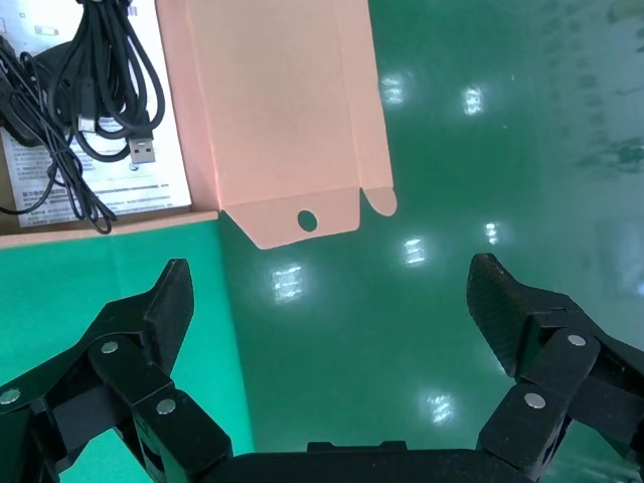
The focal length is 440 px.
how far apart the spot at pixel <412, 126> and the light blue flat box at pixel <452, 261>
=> I'd need a view that shows the light blue flat box, and this one doesn't.
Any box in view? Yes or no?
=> yes
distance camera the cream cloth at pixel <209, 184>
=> This photo doesn't show any cream cloth.
